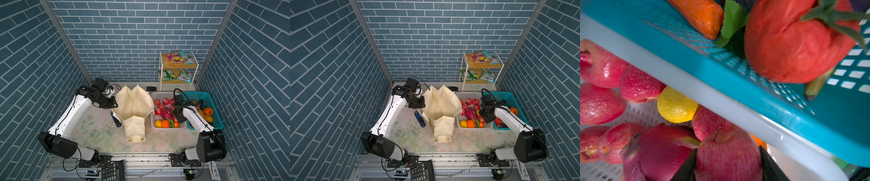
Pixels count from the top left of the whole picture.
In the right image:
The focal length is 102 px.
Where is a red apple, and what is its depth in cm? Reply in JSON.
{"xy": [727, 156], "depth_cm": 7.0}
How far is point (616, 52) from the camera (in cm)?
6.7
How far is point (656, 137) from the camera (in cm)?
12.7
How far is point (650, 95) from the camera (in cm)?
13.6
